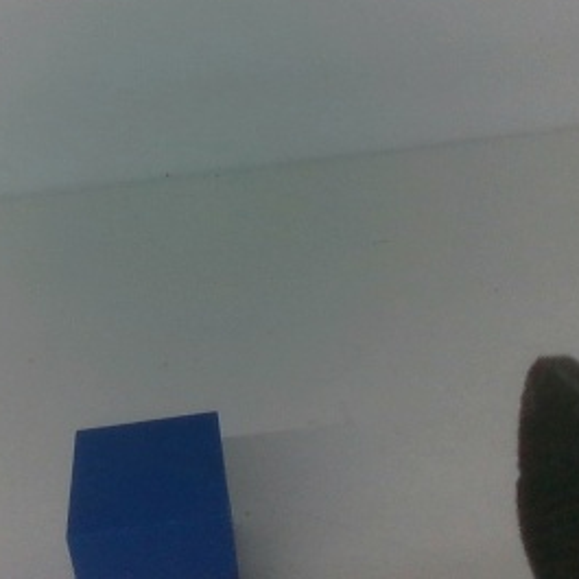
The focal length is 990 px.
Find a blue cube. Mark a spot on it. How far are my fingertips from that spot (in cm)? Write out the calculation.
Where the fingertips would meet: pixel (227, 428), depth: about 11.9 cm
Blue cube: pixel (154, 497), depth: about 31.1 cm
Forward = object depth - fingertip depth = 31.1 - 11.9 = 19.2 cm
Right of the fingertips: about -1.7 cm
Down from the fingertips: about 6.8 cm
Total distance = sqrt(forward^2 + right^2 + down^2) = sqrt(19.2^2 + (-1.7)^2 + 6.8^2) = 20.4 cm
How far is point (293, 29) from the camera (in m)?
0.60
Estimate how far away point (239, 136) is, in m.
0.64
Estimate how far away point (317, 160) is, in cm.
64.7
